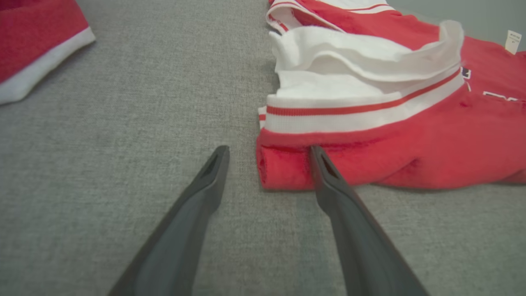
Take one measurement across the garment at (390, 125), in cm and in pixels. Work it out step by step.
Actual size ≈ 9.0 cm
Edge pixels: (390, 41), (391, 185)
Size in pixels = √((391 − 390)² + (185 − 41)²) = 144 px
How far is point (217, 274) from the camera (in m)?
0.08
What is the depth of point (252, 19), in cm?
18.3
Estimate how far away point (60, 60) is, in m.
0.11
